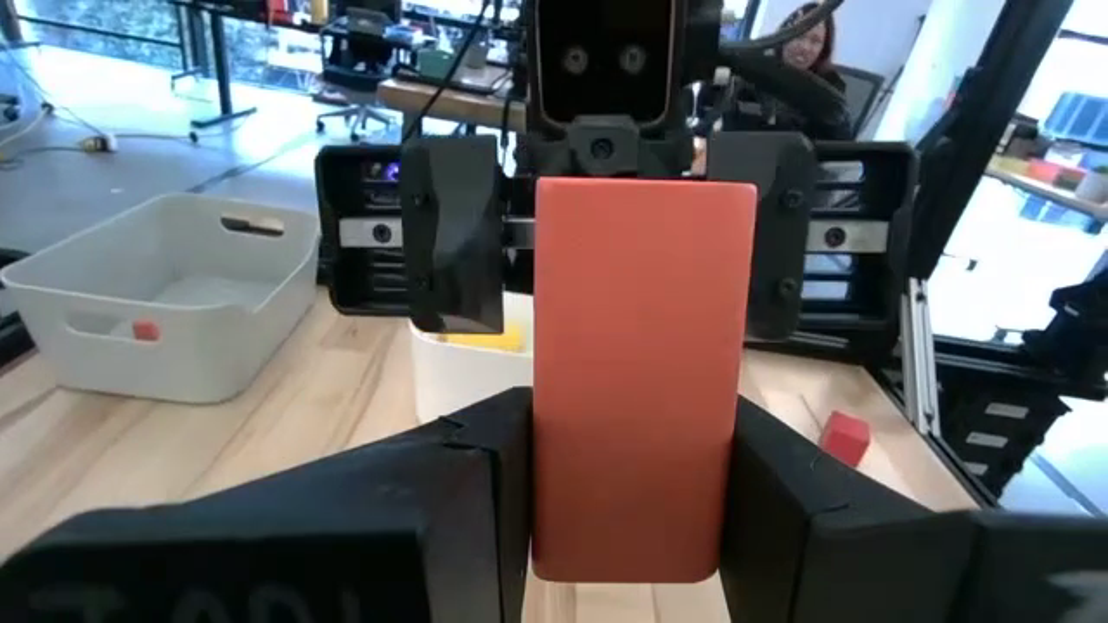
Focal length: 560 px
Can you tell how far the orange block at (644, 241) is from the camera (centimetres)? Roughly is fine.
8
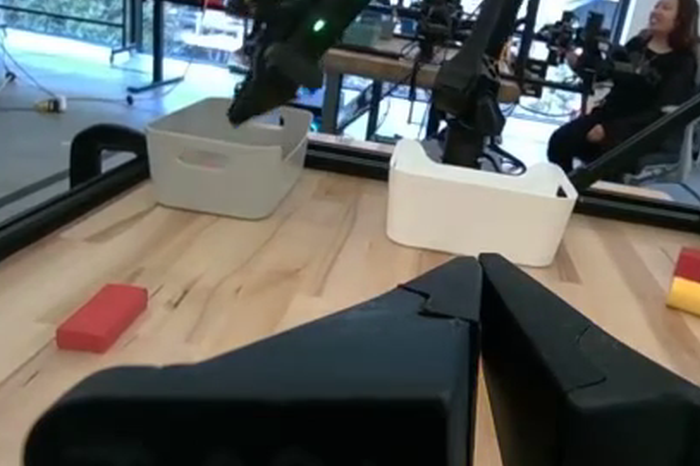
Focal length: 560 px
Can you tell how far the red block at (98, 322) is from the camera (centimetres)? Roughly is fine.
37
